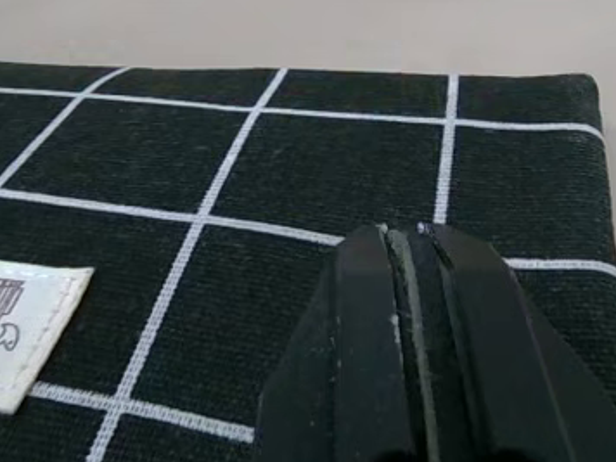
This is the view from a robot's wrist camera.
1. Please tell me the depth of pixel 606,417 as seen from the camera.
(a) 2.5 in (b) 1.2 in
a
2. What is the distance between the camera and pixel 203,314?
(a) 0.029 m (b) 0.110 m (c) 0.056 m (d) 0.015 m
b
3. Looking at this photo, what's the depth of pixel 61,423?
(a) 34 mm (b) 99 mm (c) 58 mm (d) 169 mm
b
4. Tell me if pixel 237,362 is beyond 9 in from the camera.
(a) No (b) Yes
a
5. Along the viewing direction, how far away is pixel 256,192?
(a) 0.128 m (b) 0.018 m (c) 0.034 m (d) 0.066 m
a
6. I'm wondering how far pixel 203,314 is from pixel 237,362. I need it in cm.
1.1 cm
